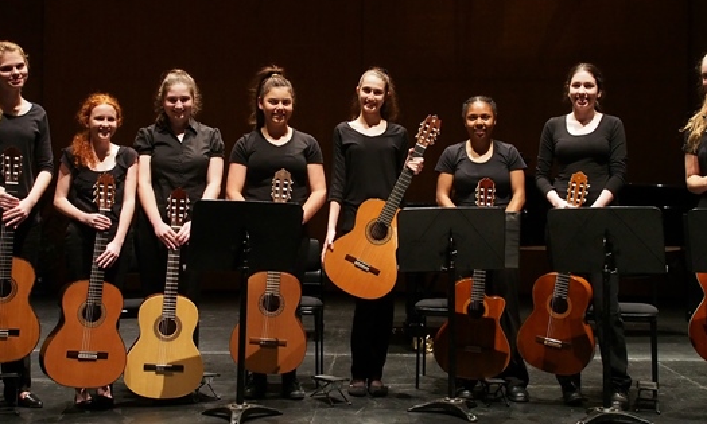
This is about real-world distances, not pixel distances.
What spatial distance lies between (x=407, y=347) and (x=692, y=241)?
2856mm

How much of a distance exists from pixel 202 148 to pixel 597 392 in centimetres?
260

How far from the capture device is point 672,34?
8.93 metres

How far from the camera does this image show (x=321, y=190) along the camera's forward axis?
4.56m

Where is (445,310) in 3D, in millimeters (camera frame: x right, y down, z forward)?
(538, 577, 4849)

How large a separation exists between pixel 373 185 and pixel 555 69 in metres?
5.29

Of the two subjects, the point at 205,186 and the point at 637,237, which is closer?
the point at 637,237

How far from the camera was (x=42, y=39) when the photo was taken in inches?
367

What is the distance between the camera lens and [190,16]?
30.4 feet

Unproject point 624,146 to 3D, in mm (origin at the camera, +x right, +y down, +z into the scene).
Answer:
(1440, -351, 4362)

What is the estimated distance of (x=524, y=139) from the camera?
29.8ft

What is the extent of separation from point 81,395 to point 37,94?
5951 millimetres

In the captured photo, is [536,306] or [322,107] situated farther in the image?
[322,107]

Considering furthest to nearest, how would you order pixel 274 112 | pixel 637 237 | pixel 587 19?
pixel 587 19 > pixel 274 112 > pixel 637 237

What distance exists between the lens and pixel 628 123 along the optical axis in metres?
9.01

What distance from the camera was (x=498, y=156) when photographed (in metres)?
4.60

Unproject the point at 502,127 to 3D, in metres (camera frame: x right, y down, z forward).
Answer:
(1.67, -0.95, 9.16)

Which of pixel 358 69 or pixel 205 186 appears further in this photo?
pixel 358 69

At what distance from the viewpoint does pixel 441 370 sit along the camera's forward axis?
5.31 metres

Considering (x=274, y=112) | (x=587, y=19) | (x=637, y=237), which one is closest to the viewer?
(x=637, y=237)

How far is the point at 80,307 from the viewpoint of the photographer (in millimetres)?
4142

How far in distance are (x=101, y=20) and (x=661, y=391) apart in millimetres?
7231

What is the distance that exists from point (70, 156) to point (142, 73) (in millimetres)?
5105
